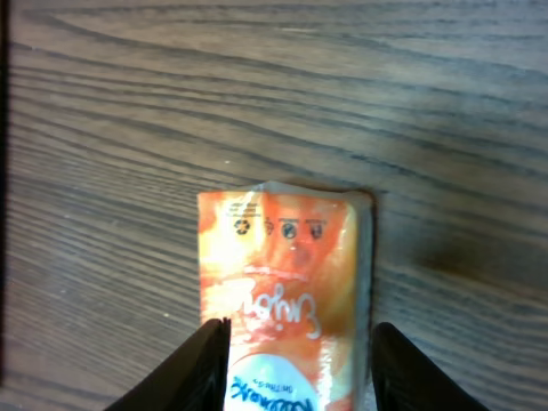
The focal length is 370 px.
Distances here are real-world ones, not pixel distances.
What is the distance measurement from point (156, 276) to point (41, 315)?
0.254 ft

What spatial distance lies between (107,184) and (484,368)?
0.520 feet

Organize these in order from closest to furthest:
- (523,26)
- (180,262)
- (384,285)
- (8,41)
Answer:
(523,26) < (384,285) < (180,262) < (8,41)

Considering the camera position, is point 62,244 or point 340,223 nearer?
point 340,223

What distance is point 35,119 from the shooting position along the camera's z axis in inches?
6.92

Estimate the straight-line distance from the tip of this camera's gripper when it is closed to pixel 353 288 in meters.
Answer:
0.021

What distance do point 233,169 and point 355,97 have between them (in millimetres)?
51

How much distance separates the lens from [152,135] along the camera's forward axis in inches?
5.94

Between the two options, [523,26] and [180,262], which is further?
[180,262]

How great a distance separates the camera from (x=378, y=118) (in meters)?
0.115

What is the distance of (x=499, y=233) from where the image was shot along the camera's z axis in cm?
10.5

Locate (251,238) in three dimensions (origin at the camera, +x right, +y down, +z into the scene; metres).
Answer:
(-0.006, 0.010, 0.111)

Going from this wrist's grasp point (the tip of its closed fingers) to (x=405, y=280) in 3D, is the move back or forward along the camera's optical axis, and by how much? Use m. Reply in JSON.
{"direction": "forward", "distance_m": 0.024}

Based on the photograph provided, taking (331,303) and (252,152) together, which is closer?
(331,303)

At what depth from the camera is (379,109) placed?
0.115 meters

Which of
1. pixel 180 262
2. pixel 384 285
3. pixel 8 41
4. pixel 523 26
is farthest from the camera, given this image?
pixel 8 41

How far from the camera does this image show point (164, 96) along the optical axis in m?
0.146

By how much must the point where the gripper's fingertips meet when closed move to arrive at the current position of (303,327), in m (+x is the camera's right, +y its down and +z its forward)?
(0.001, 0.001, 0.012)

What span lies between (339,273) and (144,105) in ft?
0.338

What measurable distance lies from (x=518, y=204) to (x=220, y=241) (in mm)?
89

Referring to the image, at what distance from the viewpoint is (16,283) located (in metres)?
0.196

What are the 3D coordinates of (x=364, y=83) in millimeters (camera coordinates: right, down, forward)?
(29, -39, 116)

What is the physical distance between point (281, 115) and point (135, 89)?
0.064m

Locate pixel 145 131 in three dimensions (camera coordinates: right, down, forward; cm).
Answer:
(-5.1, -3.0, 15.2)

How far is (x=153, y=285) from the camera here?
161mm

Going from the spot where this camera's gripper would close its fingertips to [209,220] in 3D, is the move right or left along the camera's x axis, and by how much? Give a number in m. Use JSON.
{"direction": "left", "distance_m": 0.027}

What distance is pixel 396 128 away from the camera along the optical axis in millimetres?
113
